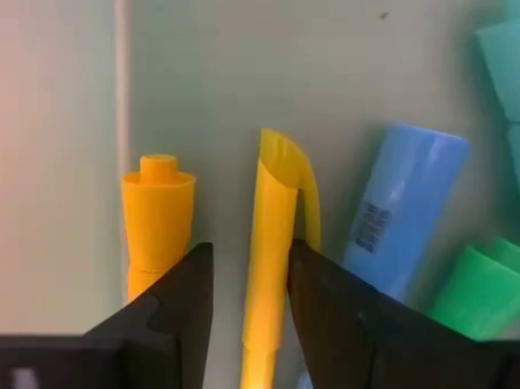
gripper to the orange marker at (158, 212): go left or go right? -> Left, I think.
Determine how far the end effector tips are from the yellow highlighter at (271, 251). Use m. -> The fingertips are 0.014 metres from the yellow highlighter at (271, 251).
